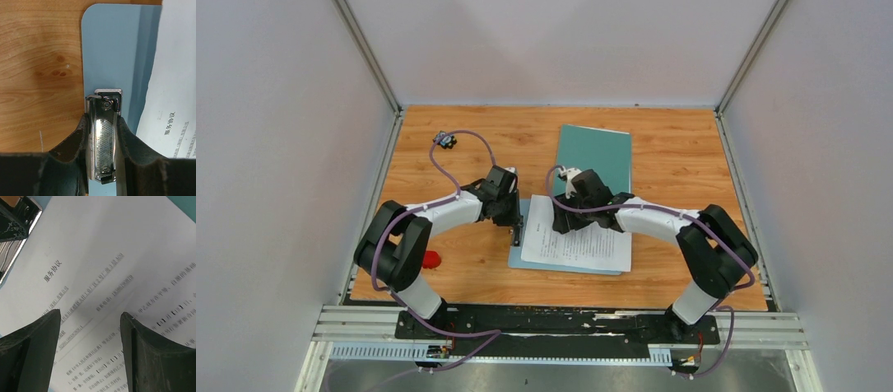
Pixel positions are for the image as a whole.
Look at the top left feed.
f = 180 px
The light blue clipboard seen at (109, 49) is at a depth of 131 mm.
Looking through the camera, point (18, 183) is about 31 mm away.
Measured point to point, the light blue clipboard seen at (109, 49) and point (54, 28) are 41 mm apart.
From the look of it, point (65, 50) is 125 mm from the camera.
In camera coordinates, point (58, 137) has a depth of 153 mm.
